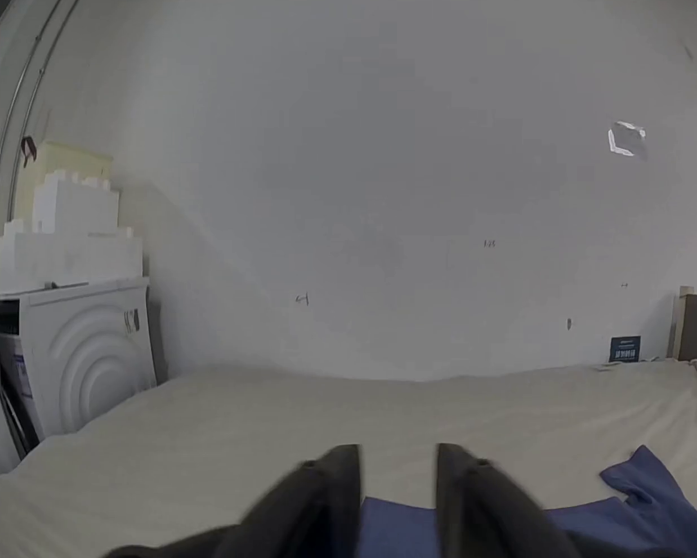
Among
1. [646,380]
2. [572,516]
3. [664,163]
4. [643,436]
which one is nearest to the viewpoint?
[572,516]

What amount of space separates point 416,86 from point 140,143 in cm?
120.4

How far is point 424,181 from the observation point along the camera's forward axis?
104.4 centimetres

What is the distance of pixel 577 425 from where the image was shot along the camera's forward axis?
21.89 inches

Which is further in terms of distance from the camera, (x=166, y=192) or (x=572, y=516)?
(x=166, y=192)

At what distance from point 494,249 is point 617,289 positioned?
0.572 m

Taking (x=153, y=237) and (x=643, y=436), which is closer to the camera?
(x=643, y=436)

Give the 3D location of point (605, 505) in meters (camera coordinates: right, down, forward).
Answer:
(0.373, 0.337, 0.282)

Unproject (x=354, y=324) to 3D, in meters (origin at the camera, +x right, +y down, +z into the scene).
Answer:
(0.021, 0.156, 1.093)

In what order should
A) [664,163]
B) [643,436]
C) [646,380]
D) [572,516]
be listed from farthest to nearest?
[664,163], [646,380], [643,436], [572,516]

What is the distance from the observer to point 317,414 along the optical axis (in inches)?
29.77

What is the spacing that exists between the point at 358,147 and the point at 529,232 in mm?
672

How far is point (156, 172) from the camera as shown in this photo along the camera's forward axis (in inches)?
46.82

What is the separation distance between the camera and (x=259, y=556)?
0.048m

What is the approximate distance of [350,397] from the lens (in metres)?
0.879

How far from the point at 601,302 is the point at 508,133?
2.442 ft

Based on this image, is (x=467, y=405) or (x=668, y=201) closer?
(x=467, y=405)

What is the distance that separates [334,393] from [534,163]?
1.055 metres

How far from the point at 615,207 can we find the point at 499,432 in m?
1.028

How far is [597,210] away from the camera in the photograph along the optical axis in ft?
3.148

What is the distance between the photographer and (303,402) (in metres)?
0.831

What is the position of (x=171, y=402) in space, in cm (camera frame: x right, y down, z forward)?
(-50.8, 32.9, 77.5)

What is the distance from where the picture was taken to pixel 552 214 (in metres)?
0.988
